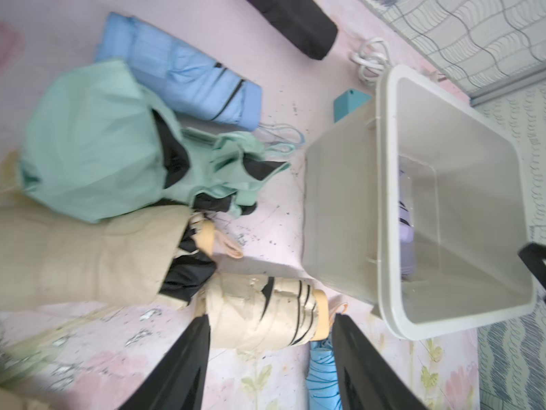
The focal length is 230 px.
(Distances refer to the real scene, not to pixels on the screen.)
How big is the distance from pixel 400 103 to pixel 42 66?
332mm

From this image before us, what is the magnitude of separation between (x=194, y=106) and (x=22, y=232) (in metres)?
0.16

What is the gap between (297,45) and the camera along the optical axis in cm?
32.1

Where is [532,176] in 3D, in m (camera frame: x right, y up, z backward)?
(0.600, 0.062, -0.533)

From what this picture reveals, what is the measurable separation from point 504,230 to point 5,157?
56.0 cm

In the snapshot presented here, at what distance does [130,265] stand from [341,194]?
0.19 m

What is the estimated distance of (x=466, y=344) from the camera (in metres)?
0.47

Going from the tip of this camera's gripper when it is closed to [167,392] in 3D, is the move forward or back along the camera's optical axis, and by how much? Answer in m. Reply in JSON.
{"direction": "back", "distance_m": 0.034}

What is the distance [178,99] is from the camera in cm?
21.8

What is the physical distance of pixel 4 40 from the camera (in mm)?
185

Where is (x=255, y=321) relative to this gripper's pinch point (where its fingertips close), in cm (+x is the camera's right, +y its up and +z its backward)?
(-1.6, -5.5, -12.4)

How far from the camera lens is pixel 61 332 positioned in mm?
188

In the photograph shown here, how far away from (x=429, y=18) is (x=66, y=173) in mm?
653

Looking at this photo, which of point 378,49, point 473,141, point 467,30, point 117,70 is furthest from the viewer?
point 467,30

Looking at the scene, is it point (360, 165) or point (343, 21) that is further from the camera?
point (343, 21)

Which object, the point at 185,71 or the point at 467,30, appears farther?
the point at 467,30

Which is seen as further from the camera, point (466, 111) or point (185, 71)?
point (466, 111)

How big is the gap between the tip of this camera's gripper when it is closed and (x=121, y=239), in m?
0.13

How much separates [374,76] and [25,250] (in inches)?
18.79

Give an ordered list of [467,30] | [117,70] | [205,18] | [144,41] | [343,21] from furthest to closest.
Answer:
[467,30], [343,21], [205,18], [144,41], [117,70]

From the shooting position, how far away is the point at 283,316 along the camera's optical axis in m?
0.23

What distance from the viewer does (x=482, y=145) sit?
0.32 metres

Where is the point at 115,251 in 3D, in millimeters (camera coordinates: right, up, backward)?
(-111, -31, -161)

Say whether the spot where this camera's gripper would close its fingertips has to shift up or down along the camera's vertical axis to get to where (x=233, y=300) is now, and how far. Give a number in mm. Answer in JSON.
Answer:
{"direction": "down", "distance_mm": 31}

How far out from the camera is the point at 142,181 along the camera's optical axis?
6.71 inches

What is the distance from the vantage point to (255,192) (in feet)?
0.79

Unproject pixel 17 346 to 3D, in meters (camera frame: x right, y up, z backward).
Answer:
(-0.195, -0.101, -0.175)
